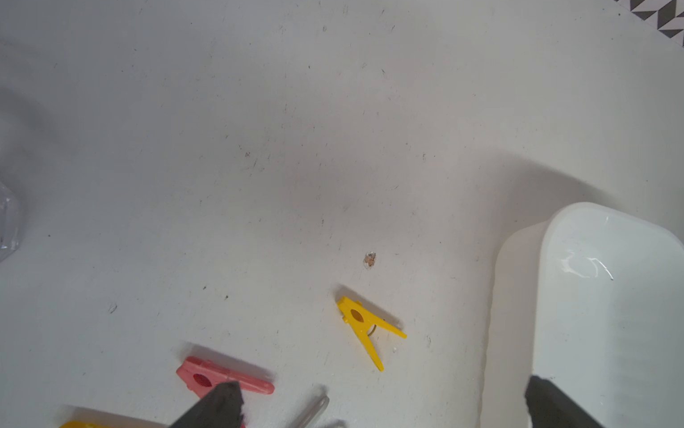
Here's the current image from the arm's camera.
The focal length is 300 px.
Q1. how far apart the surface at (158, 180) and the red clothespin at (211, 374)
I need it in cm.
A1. Just about 12.2 centimeters.

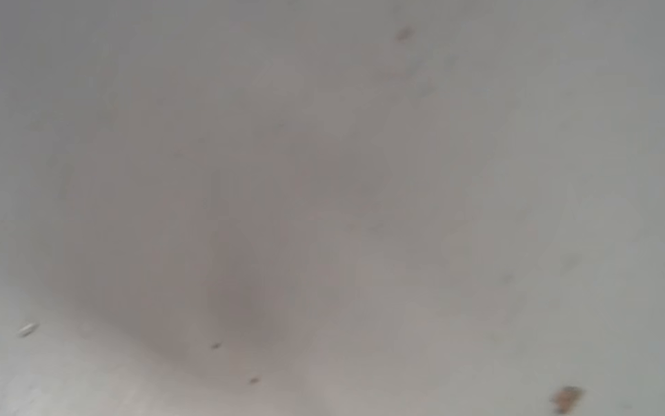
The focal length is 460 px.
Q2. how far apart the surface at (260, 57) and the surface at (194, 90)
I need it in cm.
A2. Just about 1.8 centimeters.

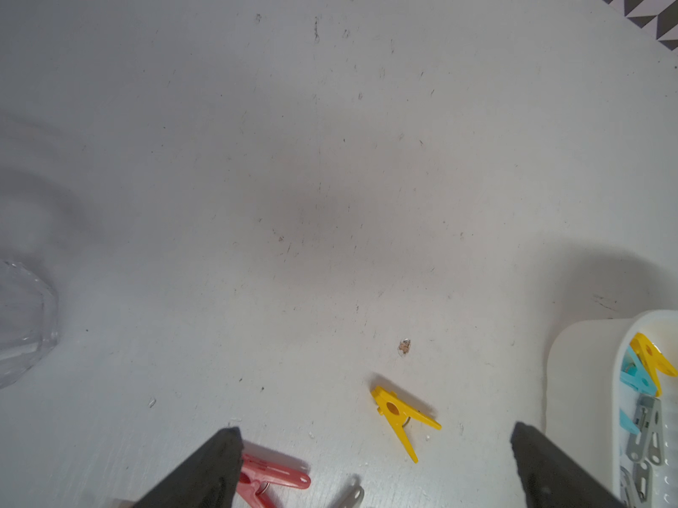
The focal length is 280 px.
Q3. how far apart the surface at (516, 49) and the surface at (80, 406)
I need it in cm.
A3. Just about 43.1 centimeters.

